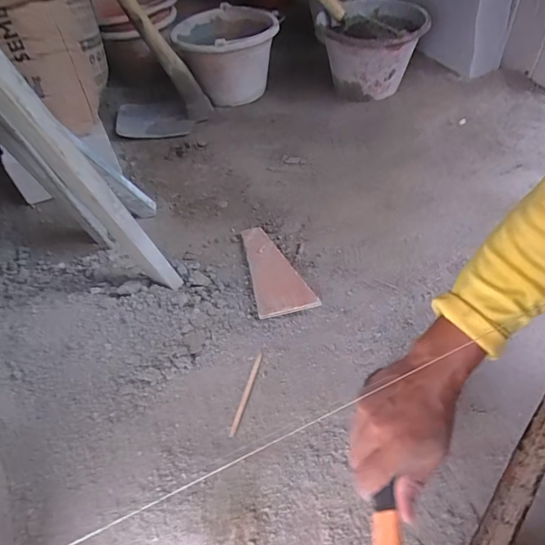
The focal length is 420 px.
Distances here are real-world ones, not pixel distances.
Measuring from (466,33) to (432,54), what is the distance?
89 millimetres

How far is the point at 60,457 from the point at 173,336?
199 mm

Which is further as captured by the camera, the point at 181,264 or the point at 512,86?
the point at 512,86

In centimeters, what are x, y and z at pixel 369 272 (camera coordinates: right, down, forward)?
(16.1, 0.0, 70.3)

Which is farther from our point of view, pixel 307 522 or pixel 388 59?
pixel 388 59

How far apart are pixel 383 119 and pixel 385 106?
0.06 metres

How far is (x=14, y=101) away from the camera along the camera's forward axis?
41.6 cm

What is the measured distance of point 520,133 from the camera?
930mm

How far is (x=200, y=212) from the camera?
0.83 meters

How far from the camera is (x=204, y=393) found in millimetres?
579

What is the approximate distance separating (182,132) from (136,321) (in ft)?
1.83

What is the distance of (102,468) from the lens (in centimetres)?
52.1

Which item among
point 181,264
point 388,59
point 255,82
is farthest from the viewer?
point 255,82

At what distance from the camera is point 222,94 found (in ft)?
3.45

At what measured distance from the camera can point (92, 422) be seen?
54.9 centimetres

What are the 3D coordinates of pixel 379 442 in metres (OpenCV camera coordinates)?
(0.098, 0.155, 0.383)

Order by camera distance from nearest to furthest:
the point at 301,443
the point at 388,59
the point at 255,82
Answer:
the point at 301,443, the point at 388,59, the point at 255,82

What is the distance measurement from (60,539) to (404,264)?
0.60m

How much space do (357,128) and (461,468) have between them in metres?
0.75

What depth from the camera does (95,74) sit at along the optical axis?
0.86m

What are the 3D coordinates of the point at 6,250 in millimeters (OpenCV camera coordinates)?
(-474, -39, 767)

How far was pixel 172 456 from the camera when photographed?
1.728 feet

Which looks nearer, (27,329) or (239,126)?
(27,329)
